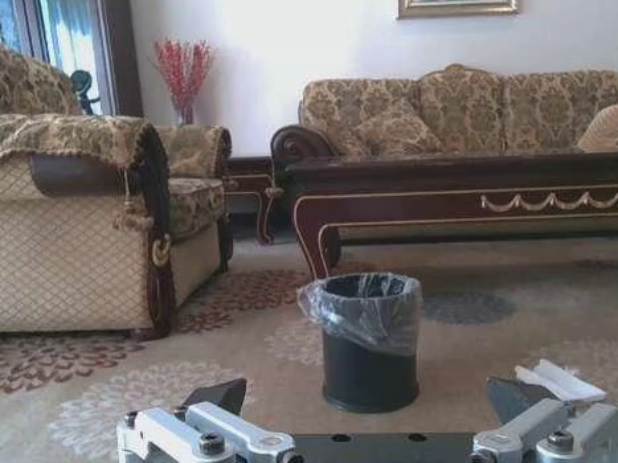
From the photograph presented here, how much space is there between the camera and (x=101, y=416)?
1175mm

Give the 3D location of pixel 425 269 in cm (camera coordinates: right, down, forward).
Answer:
(52.8, 17.2, 233.1)

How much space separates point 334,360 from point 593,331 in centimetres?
87.0

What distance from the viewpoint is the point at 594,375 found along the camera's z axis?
1.206 metres

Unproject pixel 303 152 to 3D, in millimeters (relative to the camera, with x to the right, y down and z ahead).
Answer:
(-24, -415, 2831)

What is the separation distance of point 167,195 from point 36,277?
451 mm

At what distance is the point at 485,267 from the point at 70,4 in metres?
2.957

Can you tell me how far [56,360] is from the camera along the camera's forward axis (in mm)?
1519

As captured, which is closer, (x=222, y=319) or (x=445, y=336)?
(x=445, y=336)

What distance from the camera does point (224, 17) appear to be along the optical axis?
3.680 meters

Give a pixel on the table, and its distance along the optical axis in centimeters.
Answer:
(512, 183), 164.6 centimeters

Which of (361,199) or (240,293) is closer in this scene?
(361,199)

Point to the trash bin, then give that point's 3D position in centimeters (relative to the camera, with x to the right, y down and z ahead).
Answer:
(371,340), at (13.0, 22.8, 106.9)

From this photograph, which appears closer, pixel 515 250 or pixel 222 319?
pixel 222 319

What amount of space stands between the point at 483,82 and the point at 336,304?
2722mm

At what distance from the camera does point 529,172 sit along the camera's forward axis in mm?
1631

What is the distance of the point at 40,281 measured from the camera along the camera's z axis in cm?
158.7

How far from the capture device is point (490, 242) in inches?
110.86

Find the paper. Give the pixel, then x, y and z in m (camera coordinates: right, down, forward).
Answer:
(560, 377), at (0.589, 0.342, 1.162)

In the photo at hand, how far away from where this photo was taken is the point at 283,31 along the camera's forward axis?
3660mm
